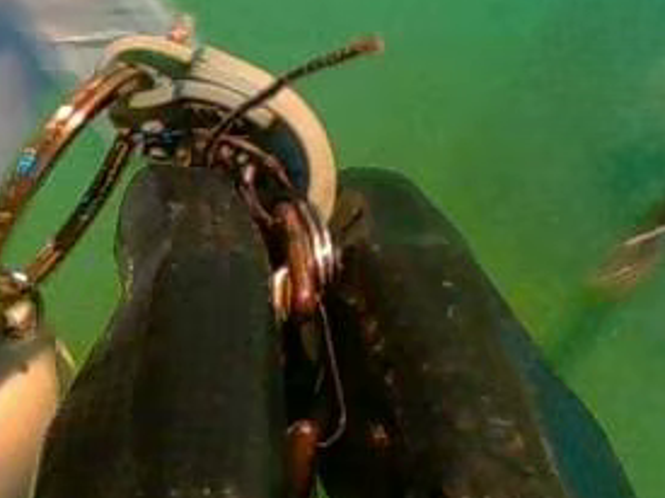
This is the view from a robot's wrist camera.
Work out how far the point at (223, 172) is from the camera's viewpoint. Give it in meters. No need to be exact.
0.09 m.
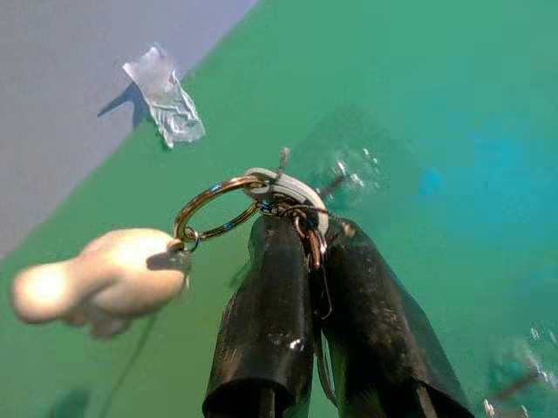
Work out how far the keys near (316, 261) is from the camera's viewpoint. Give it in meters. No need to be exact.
0.08 m.
